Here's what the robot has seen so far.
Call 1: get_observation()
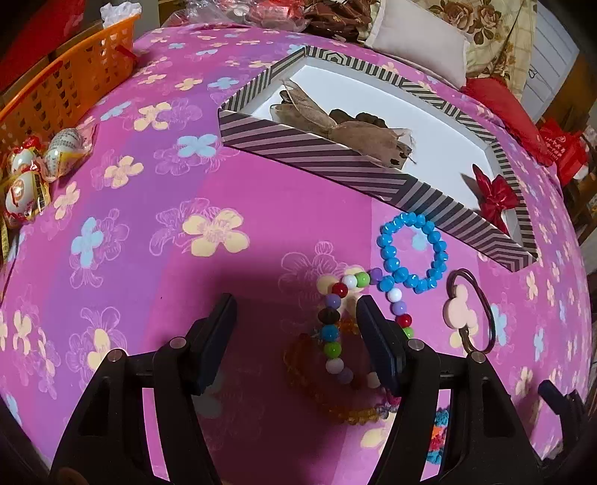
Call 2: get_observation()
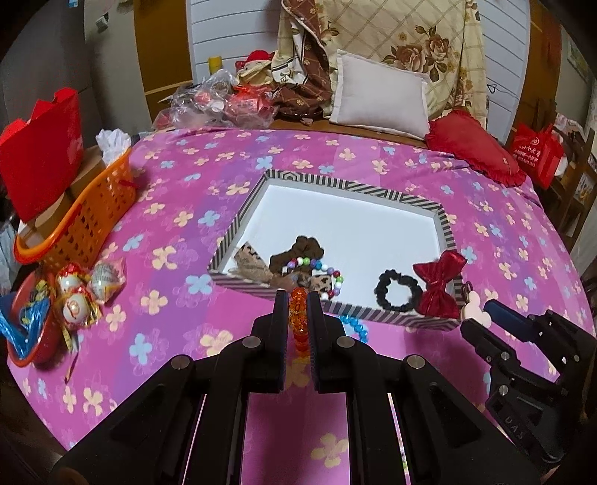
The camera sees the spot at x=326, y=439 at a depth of 6.6 inches.
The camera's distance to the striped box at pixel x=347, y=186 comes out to 15.2 inches.
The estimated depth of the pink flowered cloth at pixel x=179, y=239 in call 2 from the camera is 13.6 inches.
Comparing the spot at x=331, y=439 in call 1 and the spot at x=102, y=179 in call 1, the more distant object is the spot at x=102, y=179 in call 1.
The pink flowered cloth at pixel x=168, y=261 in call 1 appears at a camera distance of 5.1 inches.
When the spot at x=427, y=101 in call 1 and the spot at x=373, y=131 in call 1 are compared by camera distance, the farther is the spot at x=427, y=101 in call 1.
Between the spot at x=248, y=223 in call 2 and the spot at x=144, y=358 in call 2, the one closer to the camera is the spot at x=144, y=358 in call 2.
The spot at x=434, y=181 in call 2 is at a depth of 18.4 inches.
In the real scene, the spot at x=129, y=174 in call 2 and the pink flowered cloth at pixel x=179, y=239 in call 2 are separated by 8.1 inches, point to point.
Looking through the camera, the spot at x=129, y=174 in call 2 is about 14.5 inches away.
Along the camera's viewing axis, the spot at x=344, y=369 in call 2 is 2.6 inches out.
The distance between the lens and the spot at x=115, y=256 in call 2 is 12.3 inches.
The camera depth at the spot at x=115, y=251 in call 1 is 4.9 inches.
